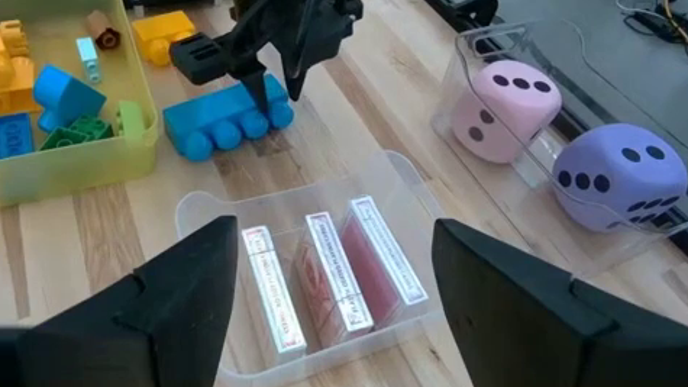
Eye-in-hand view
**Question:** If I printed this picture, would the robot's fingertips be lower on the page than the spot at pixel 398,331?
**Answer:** No.

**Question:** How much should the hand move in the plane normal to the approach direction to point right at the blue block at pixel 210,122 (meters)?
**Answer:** It's 0.091m to the left and 0.075m down.

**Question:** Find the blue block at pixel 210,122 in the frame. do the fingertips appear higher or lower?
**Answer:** In the frame, the fingertips appear lower than the blue block at pixel 210,122.

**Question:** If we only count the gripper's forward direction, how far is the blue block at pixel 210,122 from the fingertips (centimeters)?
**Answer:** Close to 34.7cm.

